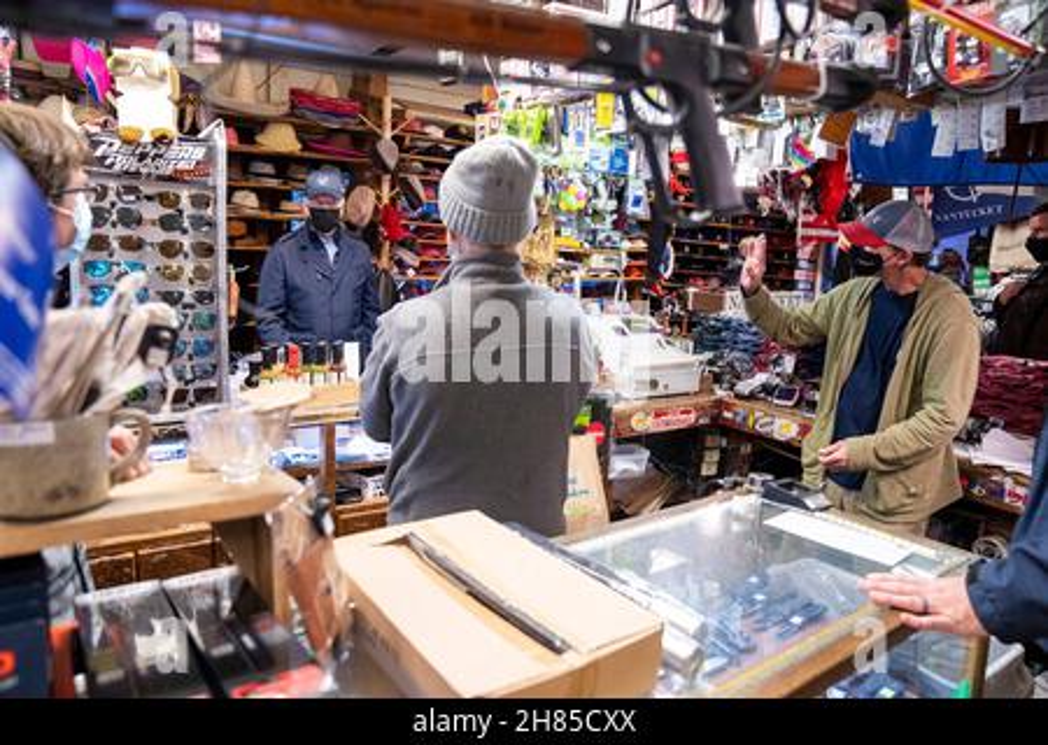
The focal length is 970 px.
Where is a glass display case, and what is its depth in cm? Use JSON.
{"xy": [779, 601], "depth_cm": 183.8}
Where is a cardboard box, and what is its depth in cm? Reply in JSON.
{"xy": [476, 634], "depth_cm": 139.7}
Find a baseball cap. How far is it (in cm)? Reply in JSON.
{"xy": [893, 229], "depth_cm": 276.7}
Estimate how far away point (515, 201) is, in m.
2.02
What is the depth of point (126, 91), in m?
3.09
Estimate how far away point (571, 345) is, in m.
2.12
